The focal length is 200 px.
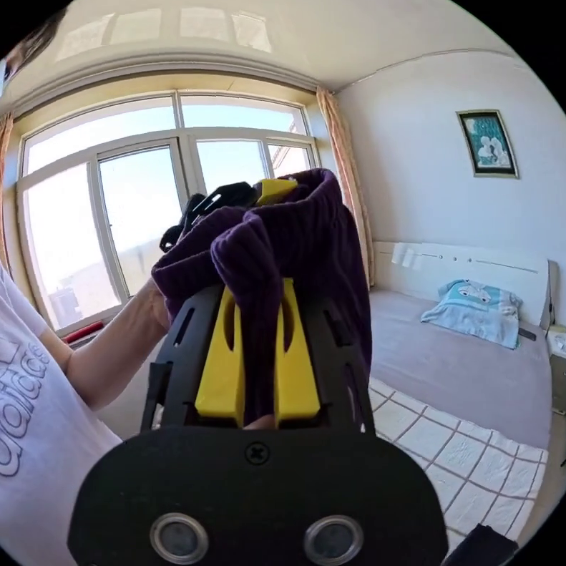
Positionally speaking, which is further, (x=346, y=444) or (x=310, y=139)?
(x=310, y=139)

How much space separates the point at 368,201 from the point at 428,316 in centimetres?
150.8

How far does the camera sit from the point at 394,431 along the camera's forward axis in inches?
27.49

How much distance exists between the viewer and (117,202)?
1329 millimetres

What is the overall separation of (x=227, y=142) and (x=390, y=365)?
2467mm

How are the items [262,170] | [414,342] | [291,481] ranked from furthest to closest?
[262,170] > [414,342] > [291,481]

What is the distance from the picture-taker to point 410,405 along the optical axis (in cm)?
81.7

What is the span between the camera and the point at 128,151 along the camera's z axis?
1.28 metres

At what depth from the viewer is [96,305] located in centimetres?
128.1

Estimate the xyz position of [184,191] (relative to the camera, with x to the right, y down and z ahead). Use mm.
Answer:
(-875, -856, 1593)

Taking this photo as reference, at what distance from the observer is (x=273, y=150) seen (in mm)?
2127

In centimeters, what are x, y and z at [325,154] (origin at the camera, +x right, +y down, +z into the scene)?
(56.3, -163.4, 227.6)

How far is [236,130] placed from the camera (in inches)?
70.27

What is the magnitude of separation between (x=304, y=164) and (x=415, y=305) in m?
2.11

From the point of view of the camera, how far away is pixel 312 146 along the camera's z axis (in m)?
2.32

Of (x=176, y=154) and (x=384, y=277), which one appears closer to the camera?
(x=176, y=154)

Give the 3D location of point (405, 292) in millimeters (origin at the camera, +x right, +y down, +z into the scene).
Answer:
(1463, 81, 2162)

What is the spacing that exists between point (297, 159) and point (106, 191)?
2.16 m

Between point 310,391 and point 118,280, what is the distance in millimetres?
1938

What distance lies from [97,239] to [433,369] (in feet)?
9.05

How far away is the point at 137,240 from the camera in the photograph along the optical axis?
4.820 feet

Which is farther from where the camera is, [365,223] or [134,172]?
[365,223]

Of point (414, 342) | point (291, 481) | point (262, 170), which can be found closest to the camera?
point (291, 481)
